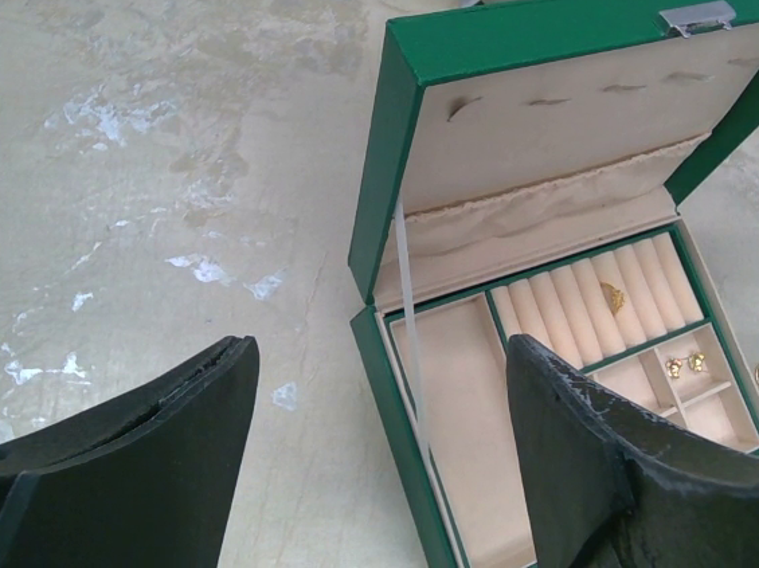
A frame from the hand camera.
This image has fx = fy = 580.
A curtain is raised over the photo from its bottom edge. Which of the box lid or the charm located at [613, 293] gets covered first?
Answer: The charm.
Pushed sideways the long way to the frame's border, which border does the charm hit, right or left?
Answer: Left.
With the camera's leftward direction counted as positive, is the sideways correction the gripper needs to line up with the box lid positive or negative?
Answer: Negative.
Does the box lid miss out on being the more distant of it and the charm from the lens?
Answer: Yes.
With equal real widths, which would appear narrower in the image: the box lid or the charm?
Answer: The charm.
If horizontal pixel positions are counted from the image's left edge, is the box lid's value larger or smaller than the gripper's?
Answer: Larger.
